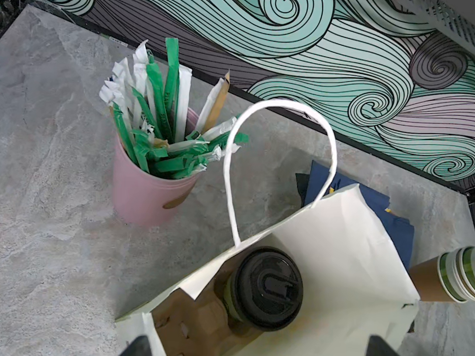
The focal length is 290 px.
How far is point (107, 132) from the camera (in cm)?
46.8
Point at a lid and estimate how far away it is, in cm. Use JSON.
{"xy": [266, 276], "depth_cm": 33.7}
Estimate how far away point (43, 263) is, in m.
0.366
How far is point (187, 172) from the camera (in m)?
0.286
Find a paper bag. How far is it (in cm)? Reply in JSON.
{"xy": [345, 252], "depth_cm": 30.0}
